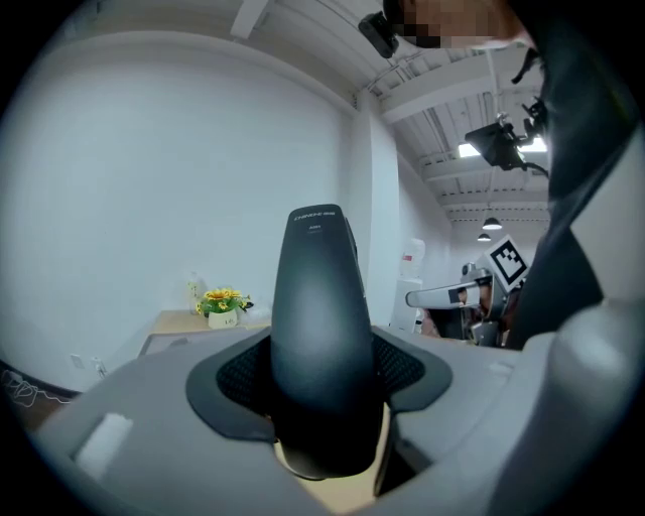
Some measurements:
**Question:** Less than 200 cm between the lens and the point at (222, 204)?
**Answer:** yep

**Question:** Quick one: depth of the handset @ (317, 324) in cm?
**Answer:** 7.6 cm

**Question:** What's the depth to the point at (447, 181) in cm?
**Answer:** 269.7 cm

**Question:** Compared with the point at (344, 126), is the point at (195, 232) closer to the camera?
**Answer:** yep

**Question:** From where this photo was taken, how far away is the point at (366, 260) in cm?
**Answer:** 121.4 cm

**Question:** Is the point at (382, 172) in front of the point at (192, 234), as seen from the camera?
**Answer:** nope

